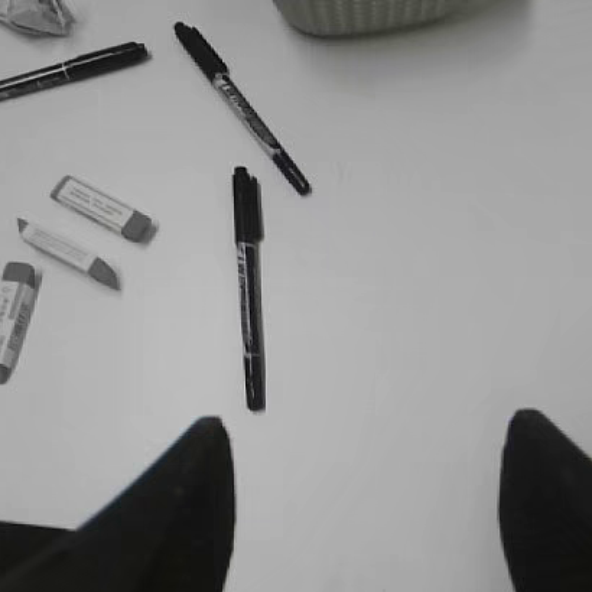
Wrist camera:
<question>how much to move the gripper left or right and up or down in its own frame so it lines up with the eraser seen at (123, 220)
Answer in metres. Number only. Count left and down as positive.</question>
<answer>(0.133, 0.041)</answer>
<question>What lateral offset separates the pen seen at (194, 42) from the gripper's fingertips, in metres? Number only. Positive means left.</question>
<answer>0.101</answer>
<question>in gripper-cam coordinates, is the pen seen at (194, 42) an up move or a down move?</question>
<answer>up</answer>
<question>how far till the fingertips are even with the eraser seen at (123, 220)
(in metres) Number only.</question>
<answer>0.290</answer>
